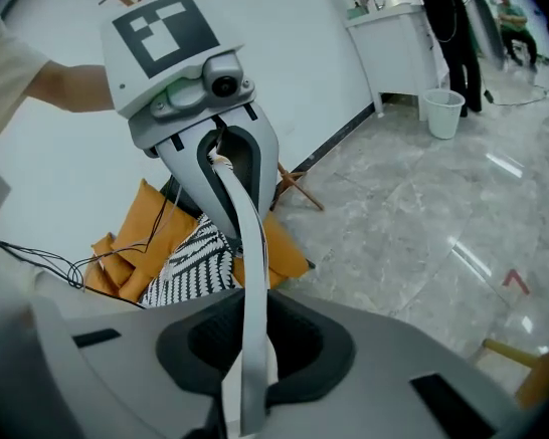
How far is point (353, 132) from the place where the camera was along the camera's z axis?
112.5 cm

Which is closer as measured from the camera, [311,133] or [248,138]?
[248,138]

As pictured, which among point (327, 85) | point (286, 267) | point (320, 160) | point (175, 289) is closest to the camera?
point (286, 267)

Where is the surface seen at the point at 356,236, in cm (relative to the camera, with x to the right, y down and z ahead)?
(41.6, 8.8, 72.3)

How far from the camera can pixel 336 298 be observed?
0.627m

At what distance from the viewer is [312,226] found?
895 millimetres

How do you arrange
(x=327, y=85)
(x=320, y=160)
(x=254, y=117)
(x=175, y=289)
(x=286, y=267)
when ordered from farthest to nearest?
1. (x=320, y=160)
2. (x=327, y=85)
3. (x=175, y=289)
4. (x=286, y=267)
5. (x=254, y=117)

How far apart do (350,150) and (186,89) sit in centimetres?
124.6

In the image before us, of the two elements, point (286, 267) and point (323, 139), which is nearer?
point (286, 267)

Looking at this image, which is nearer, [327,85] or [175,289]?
[175,289]

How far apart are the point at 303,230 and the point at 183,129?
2.857 ft

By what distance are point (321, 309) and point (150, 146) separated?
0.156 metres

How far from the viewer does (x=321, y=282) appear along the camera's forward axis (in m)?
0.702

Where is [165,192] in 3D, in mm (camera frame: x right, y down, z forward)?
(-626, -155, 736)

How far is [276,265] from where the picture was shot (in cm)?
48.8

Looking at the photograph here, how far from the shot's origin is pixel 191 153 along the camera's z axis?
0.095m

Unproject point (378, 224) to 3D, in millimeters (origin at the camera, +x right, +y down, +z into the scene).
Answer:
(523, 28, 688)

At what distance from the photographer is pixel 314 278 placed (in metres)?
0.730

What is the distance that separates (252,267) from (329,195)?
3.085 ft

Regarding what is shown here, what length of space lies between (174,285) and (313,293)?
676mm

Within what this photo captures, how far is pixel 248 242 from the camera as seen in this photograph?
0.106 m

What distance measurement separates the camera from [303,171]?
1.162 m

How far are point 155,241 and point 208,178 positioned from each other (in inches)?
32.93
